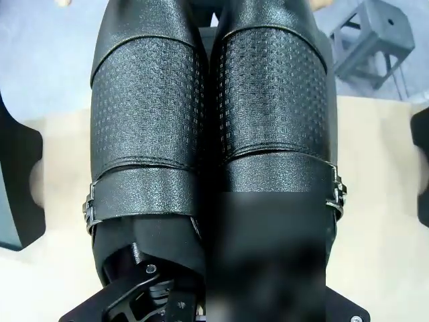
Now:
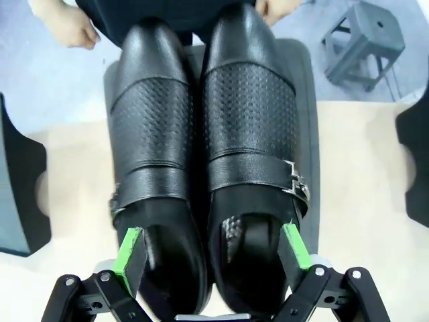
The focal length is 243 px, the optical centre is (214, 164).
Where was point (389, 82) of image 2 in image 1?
[396, 80]
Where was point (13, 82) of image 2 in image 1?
[14, 69]
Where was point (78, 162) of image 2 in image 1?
[74, 151]
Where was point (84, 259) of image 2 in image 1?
[79, 255]
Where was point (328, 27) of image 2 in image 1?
[337, 22]
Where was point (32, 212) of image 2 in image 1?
[25, 204]
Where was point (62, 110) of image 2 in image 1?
[63, 97]
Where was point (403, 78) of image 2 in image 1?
[411, 78]
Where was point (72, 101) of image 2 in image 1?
[73, 88]
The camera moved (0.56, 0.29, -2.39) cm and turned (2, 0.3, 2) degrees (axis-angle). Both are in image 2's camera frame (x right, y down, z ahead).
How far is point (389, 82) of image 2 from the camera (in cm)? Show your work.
Same point in image 1: (396, 80)
Lens distortion: too large to triangulate
Depth ~ 113.6 cm
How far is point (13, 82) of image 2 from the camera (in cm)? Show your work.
Same point in image 1: (14, 69)
Lens distortion: too large to triangulate
Depth ~ 123.9 cm
